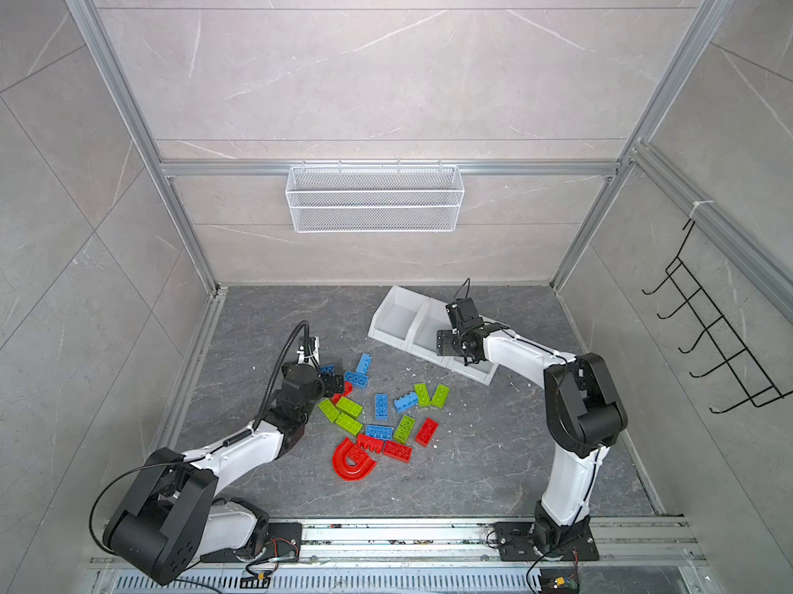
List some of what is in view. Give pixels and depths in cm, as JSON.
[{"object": "green brick", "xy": [402, 433], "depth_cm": 88.2}, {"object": "white wire mesh basket", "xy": [430, 204], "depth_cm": 89.9}, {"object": "blue brick upright", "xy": [363, 367], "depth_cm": 99.2}, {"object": "blue brick", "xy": [383, 432], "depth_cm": 88.6}, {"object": "green brick", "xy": [348, 422], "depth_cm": 90.5}, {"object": "red arch lego piece", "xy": [364, 463], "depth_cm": 84.8}]
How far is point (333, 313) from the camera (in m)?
1.155
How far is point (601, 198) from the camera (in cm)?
100.4
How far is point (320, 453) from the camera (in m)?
0.874
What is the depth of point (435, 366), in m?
1.020
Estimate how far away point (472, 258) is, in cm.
118.4
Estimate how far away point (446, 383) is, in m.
0.992
